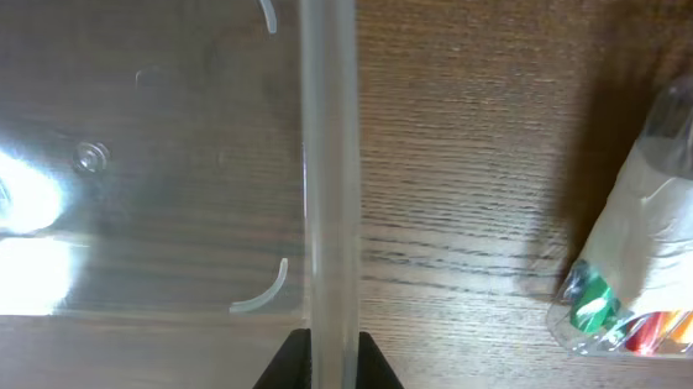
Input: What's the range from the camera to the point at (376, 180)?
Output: 16.2 centimeters.
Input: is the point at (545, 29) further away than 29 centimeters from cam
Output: No.
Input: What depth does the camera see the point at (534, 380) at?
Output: 20.7 centimeters.
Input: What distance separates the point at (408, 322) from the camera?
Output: 19.1 centimeters.
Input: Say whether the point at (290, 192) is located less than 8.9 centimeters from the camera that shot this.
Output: No.
